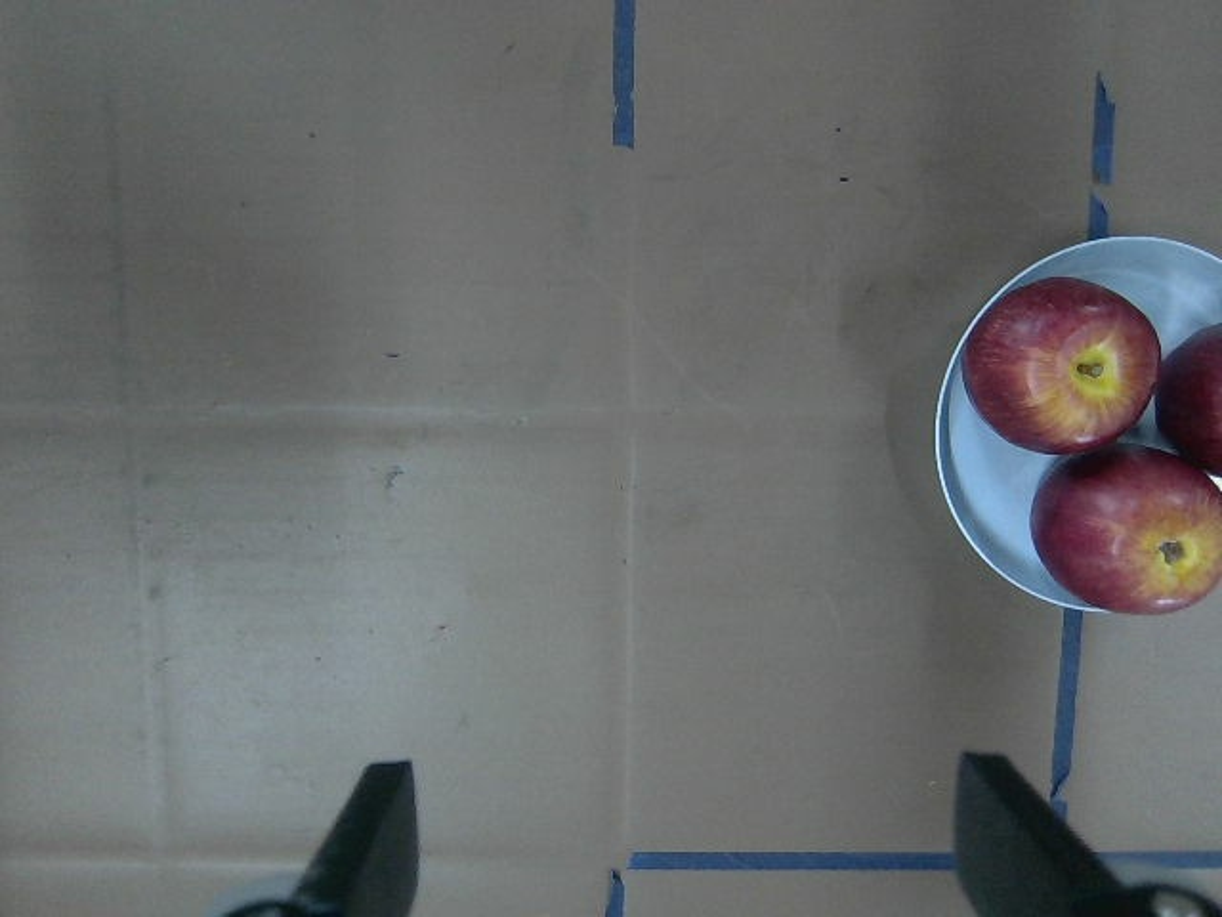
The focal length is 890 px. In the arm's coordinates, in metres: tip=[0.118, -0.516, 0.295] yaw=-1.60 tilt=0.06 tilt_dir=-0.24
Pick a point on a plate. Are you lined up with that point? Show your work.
Plate: at (1169, 277)
Spot straight below the gripper: (637, 546)
Error right in the image ≈ 0.263 m
Error up in the image ≈ 0.128 m
Image right, in the arm's axes = (cos(yaw), sin(yaw)) = (cos(-1.60), sin(-1.60)) = (-0.029, -1.000)
Image up, in the arm's axes = (-sin(yaw), cos(yaw)) = (1.000, -0.029)
Move = error right × image right + error up × image up = 0.263 × (-0.029, -1.000) + 0.128 × (1.000, -0.029) = (0.120, -0.267) m
Goal = tip + move = (0.118, -0.516) + (0.120, -0.267) = (0.238, -0.783) m
Length of the move = √(0.120² + (-0.267)²) = 0.293 m
Lined up (within 0.02 m)? 0.293 ≥ 0.02, so no
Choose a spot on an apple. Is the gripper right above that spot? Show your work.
Apple: at (1062, 354)
Spot straight below the gripper: (637, 546)
Error right in the image ≈ 0.180 m
Error up in the image ≈ 0.088 m
Image right, in the arm's axes = (cos(yaw), sin(yaw)) = (cos(-1.60), sin(-1.60)) = (-0.029, -1.000)
Image up, in the arm's axes = (-sin(yaw), cos(yaw)) = (1.000, -0.029)
Move = error right × image right + error up × image up = 0.180 × (-0.029, -1.000) + 0.088 × (1.000, -0.029) = (0.083, -0.183) m
Goal = tip + move = (0.118, -0.516) + (0.083, -0.183) = (0.201, -0.699) m
Length of the move = √(0.083² + (-0.183)²) = 0.201 m
Lined up (within 0.02 m)? 0.201 ≥ 0.02, so no
